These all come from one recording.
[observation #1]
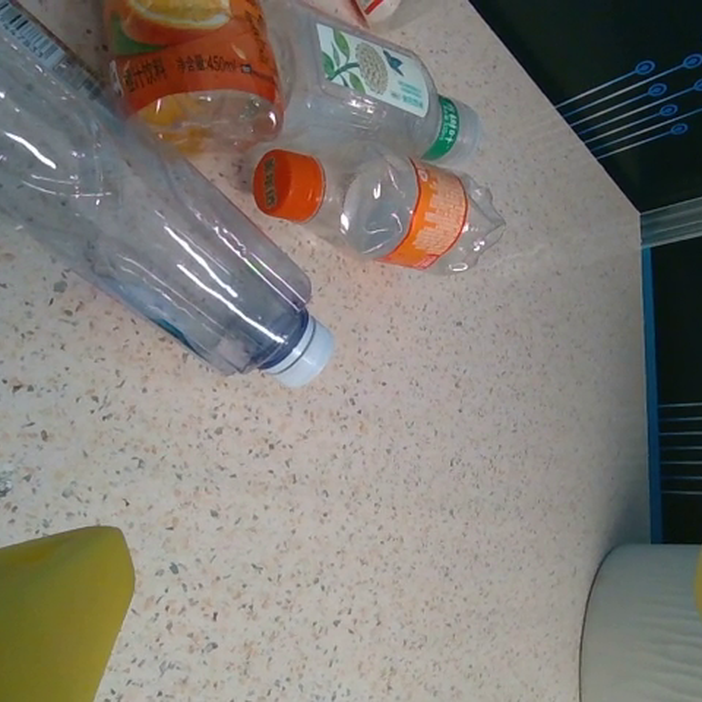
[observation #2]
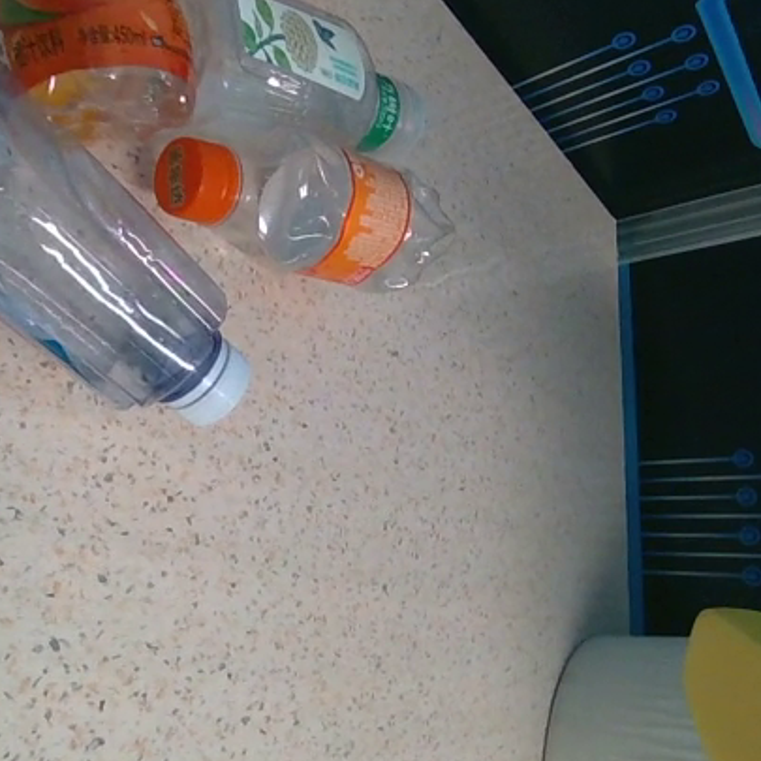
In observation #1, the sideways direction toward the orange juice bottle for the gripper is left.
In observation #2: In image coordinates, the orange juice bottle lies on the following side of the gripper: left.
